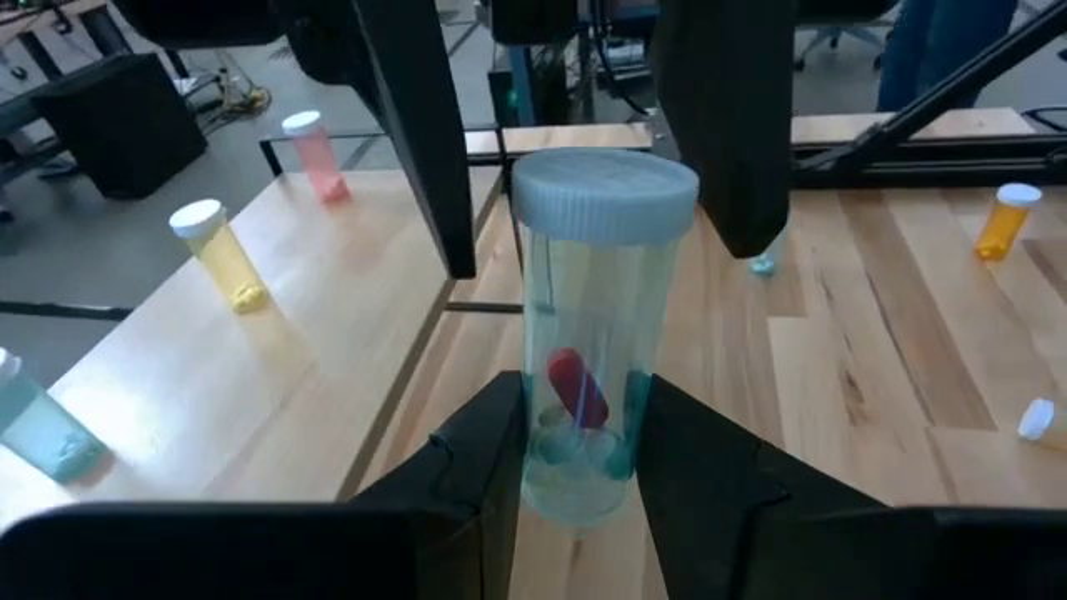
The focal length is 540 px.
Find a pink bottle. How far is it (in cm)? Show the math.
Pixel: (302, 125)
Edge pixels: (299, 114), (331, 202)
Span in the image = sqrt((331 - 299)^2 + (202 - 114)^2) = 94 px
Real span: about 6.4 cm
Distance = focal length * real span / span in the image = 540 * 6.4 / 94 = 36.8 cm
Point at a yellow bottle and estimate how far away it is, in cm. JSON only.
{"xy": [1017, 194], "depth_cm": 43.3}
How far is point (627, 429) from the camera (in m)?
0.096
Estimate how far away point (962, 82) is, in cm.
48.3
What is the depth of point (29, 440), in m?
0.227
